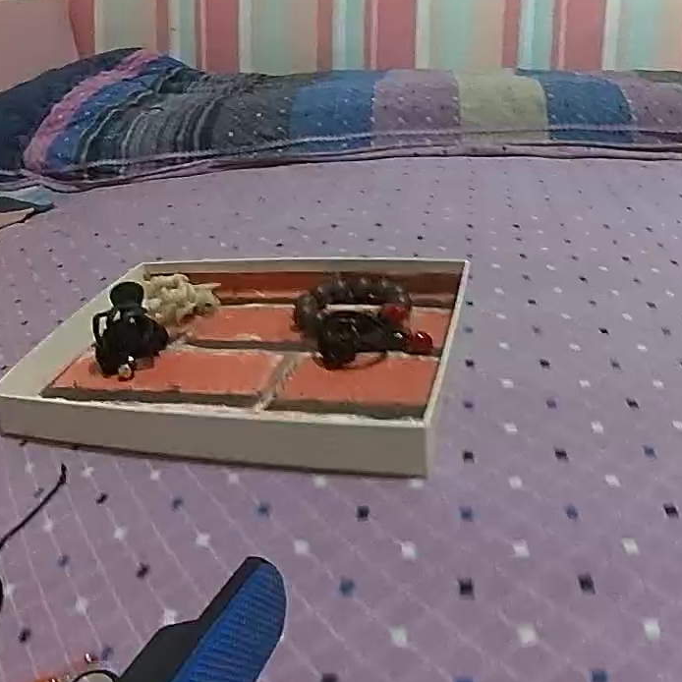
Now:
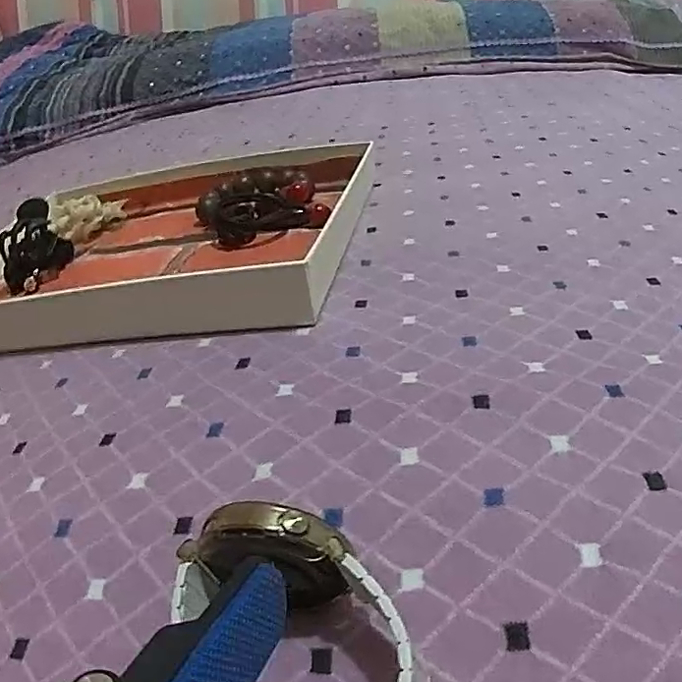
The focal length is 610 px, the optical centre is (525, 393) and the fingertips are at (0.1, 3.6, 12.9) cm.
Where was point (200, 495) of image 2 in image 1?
[342, 655]
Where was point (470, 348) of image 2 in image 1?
[572, 520]
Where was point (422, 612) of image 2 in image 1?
out of view
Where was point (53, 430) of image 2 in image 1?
[177, 559]
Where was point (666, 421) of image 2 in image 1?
out of view
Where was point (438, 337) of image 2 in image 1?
[543, 505]
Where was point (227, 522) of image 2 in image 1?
out of view
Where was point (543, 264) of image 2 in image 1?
[634, 424]
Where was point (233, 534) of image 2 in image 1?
out of view
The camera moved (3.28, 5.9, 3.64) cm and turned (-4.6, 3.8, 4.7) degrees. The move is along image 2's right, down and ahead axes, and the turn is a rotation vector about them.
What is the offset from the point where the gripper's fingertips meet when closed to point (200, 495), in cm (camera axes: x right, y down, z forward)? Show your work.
Same point in image 1: (342, 655)
Lens distortion: too large to triangulate
Depth by eye ≈ 19.0 cm
Right of the camera ≈ -11.4 cm
Down from the camera ≈ 3.6 cm
From the fingertips = (right, down, depth) - fingertips = (-11.4, 3.6, 19.0) - (0.1, 3.6, 12.9) = (-11.5, 0.0, 6.1) cm
Between the fingers? no
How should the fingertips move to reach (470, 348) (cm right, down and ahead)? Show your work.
Same point in image 1: (572, 520)
Lens distortion: small
Corrected for the turn = (572, 520) rotated by (4.6, -3.8, -4.7) degrees = (539, 467)
Shift in y = 467 - 348 = 119 px
Pixels from centre = 467 - 393 = 74 px
Depth = (focal length * move down - pixels from centre * move ahead) / shift = (610 * 5.9 - 74 * 3.64) / 119 = (3599 - 269.36) / 119 = 3329.64 / 119 = 28.0 cm
Right of the camera = (x - centre x) * depth / focal length = (470 - 525) * 28.0 / 610 = -2.5 cm
Down from the camera = (y - centre y) * depth / focal length = (348 - 393) * 28.0 / 610 = -2.1 cm
From the fingertips = (right, down, depth) - fingertips = (-2.5, -2.1, 28.0) - (0.1, 3.6, 12.9) = (-2.6, -5.7, 15.1) cm
Between the fingers? no
